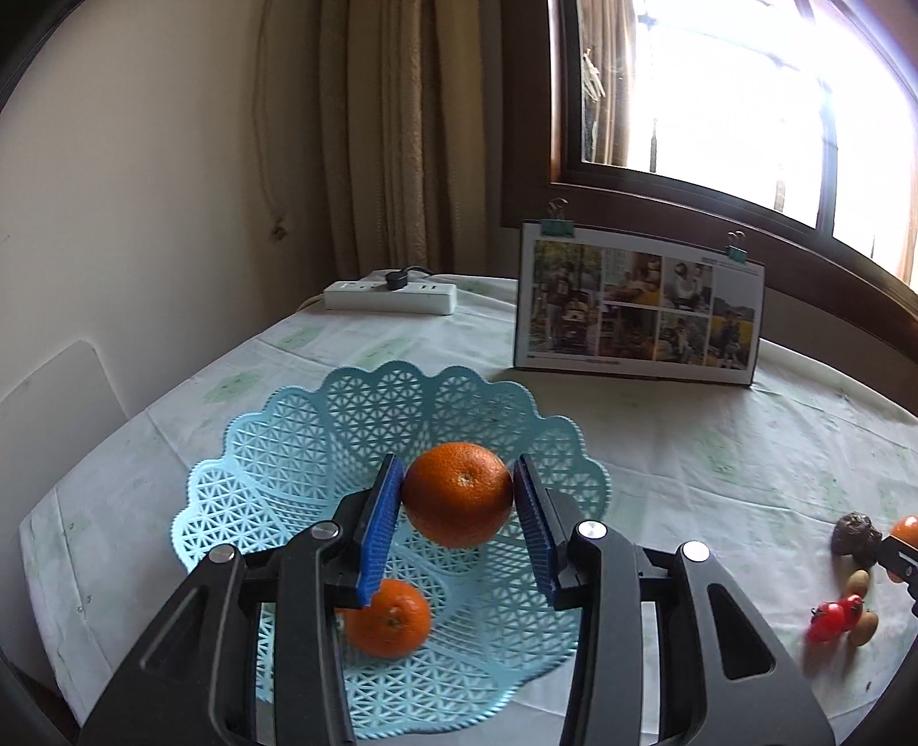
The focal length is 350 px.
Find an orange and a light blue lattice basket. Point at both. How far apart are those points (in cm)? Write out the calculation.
Orange: pixel (457, 488), depth ~ 10.7 cm
Light blue lattice basket: pixel (294, 457), depth ~ 20.8 cm
Difference across the image ~ 10.6 cm
Depth difference = 20.8 - 10.7 = 10.1 cm
Straight-line distance = sqrt(difference across the image**2 + depth difference**2) = sqrt(10.6**2 + 10.1**2) = 14.6 cm
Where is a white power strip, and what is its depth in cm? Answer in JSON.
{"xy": [435, 299], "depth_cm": 44.4}
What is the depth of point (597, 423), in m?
0.27
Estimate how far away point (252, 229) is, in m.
0.60
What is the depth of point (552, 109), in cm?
57.2
